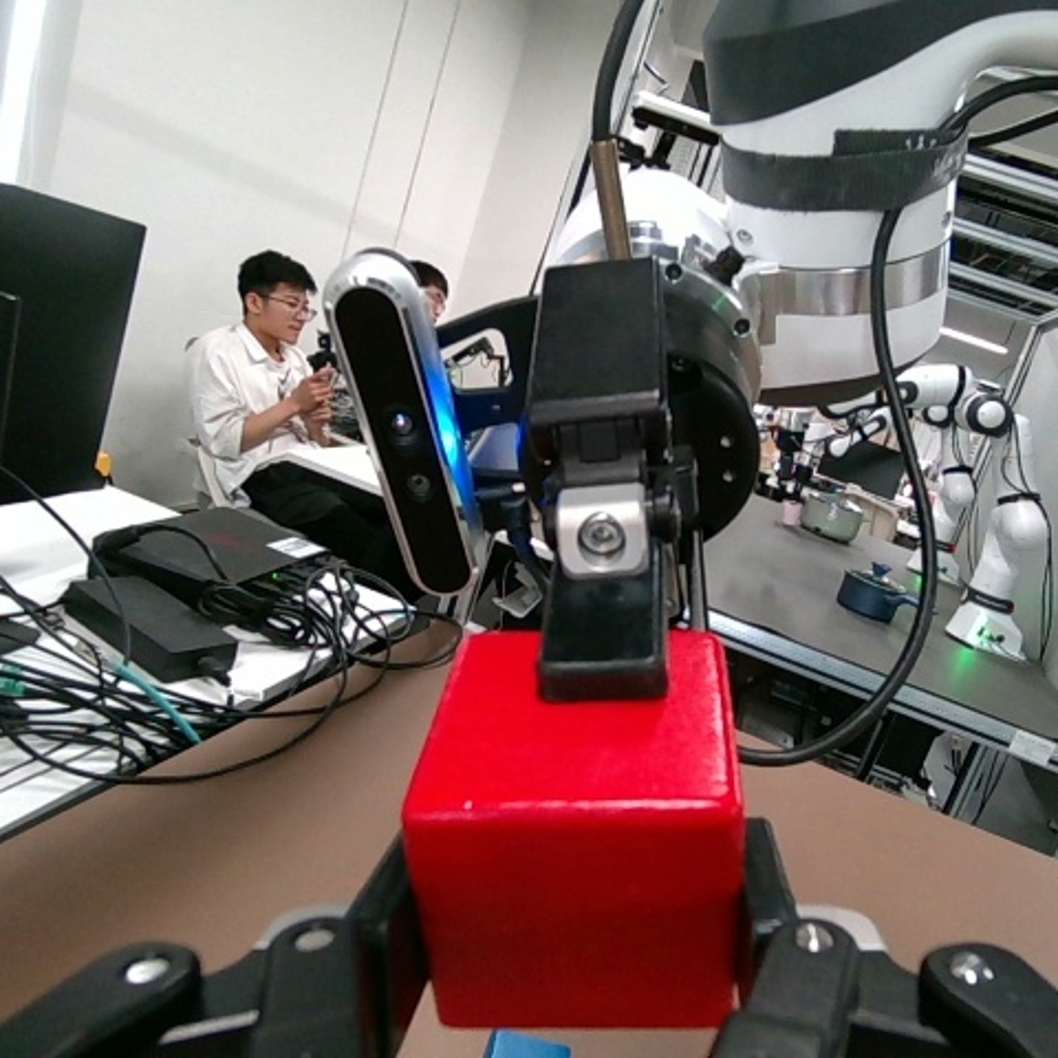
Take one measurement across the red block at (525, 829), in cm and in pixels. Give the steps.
Physical size ≈ 4.7 cm
Edges: (404, 829), (741, 829)
Size in pixels = 741 − 404 = 337 px
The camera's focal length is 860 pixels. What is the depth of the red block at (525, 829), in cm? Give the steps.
Depth = focal length × physical size / size in pixels = 860 × 4.7 / 337 = 12.0 cm
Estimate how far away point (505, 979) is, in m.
0.13
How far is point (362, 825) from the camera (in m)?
0.73
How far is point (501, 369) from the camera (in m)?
0.27
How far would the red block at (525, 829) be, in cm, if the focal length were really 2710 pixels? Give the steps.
Depth = focal length × physical size / size in pixels = 2710 × 4.7 / 337 = 37.8 cm
